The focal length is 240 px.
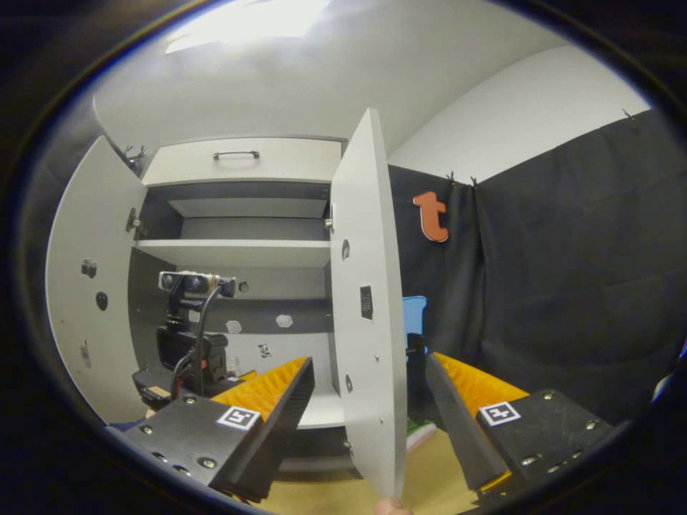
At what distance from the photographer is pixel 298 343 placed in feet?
2.130

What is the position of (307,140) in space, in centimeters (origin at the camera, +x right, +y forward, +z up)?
(-9.9, 50.7, 33.4)

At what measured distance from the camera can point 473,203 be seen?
104.5 centimetres

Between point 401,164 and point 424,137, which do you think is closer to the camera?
point 424,137

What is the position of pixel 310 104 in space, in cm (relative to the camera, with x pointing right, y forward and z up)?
(-30.0, 143.9, 138.8)

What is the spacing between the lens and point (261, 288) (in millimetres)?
658

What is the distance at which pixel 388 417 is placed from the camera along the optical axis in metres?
0.186

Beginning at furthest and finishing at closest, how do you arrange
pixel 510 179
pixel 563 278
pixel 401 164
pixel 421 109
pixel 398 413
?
pixel 401 164
pixel 421 109
pixel 510 179
pixel 563 278
pixel 398 413

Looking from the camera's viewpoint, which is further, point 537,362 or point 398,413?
point 537,362

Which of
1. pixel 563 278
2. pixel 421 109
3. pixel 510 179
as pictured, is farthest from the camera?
pixel 421 109

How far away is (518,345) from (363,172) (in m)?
1.034

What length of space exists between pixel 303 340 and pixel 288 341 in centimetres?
4.7

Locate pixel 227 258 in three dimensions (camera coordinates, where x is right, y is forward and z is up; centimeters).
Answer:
(-29.2, 52.6, -0.2)

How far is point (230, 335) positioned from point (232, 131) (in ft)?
6.400

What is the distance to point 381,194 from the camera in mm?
219

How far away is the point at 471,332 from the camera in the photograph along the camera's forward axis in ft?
2.889

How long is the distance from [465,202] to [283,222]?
0.907 meters

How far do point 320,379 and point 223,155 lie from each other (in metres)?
0.762

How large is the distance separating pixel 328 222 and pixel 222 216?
404mm

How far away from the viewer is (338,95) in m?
1.371

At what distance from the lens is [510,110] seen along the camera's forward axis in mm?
857

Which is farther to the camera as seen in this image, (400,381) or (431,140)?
(431,140)

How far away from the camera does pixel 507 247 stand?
0.859 meters
